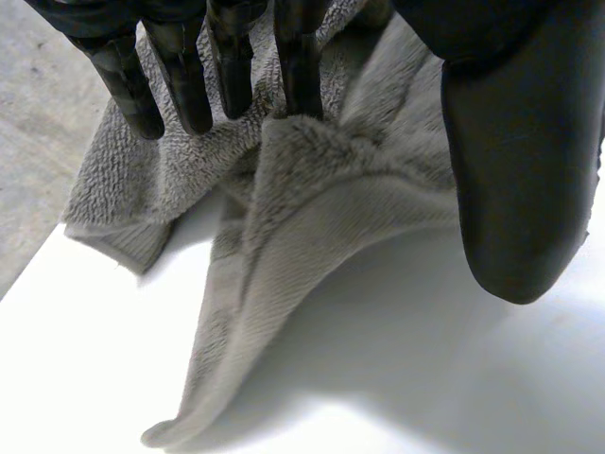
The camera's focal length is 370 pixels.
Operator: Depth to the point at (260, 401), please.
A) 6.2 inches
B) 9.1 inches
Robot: B
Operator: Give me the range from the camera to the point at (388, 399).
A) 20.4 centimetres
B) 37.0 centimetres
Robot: A
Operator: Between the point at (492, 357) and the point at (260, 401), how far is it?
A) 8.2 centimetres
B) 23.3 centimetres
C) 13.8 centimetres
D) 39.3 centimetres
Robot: C
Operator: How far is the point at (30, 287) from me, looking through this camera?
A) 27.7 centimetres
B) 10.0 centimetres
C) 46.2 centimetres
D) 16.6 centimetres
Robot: C
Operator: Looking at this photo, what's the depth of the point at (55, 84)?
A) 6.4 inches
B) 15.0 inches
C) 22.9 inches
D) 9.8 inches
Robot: C
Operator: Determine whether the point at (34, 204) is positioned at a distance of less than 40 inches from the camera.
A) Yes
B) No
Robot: A
